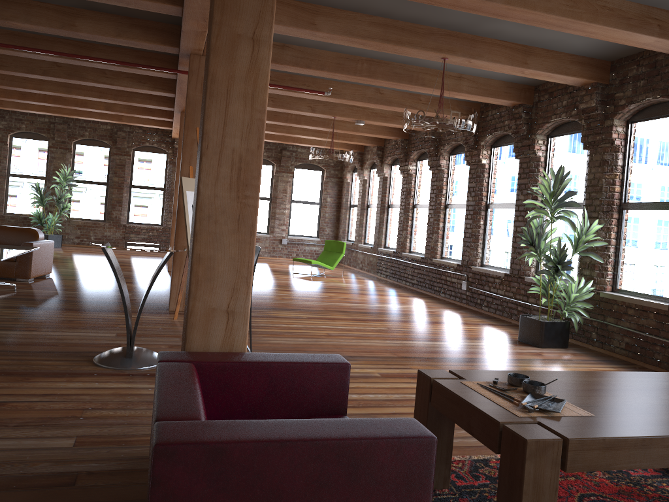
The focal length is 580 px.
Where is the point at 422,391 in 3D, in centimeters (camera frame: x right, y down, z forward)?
(42, 80, 278)

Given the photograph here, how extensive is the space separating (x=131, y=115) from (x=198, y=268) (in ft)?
35.1

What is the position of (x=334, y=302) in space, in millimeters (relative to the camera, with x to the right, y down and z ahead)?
(5, 1196, 8794)

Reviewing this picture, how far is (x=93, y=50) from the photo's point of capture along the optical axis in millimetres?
7944

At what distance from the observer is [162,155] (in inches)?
624

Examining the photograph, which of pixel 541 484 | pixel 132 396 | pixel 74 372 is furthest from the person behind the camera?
pixel 74 372

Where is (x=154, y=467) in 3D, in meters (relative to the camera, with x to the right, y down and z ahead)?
(-0.49, 0.66, 1.58)

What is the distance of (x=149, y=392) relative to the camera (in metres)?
3.85

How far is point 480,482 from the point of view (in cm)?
285

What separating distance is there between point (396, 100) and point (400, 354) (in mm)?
4828

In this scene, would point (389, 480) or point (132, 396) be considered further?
point (132, 396)

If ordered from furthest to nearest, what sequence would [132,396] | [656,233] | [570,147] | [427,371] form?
[570,147] → [656,233] → [132,396] → [427,371]

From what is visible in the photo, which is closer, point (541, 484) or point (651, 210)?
point (541, 484)

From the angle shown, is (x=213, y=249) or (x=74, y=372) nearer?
(x=213, y=249)

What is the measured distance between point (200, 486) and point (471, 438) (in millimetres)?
2306

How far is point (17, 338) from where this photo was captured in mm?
4981

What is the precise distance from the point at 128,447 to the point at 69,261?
9.38 metres

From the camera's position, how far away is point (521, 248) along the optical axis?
8.31 m

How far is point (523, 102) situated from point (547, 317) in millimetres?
3125

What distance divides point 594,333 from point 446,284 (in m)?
3.75

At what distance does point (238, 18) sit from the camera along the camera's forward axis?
2708 mm

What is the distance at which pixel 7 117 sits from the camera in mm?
14560

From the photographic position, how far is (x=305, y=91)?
8.14m
